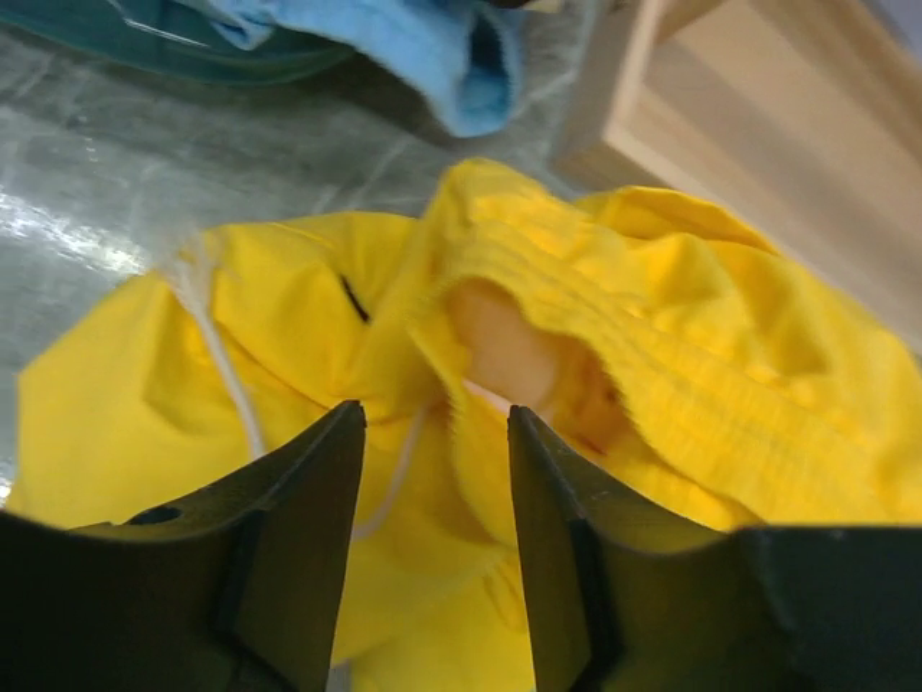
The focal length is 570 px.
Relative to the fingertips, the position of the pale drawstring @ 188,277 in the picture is higher.
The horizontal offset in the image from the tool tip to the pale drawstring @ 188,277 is 9.8 centimetres to the left.
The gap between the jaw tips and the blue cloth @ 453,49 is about 15.5 centimetres.
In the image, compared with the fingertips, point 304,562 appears lower.
